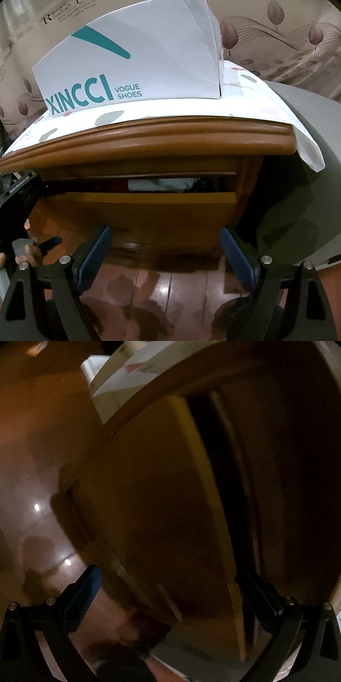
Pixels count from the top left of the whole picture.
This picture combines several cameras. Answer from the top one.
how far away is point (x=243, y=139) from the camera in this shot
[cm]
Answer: It's 12 centimeters away.
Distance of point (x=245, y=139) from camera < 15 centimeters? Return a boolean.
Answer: true
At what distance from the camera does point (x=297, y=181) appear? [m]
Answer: I'd say 0.21 meters.
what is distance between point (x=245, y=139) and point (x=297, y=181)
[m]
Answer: They're about 0.19 meters apart.
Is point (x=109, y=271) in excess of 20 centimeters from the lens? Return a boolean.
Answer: true
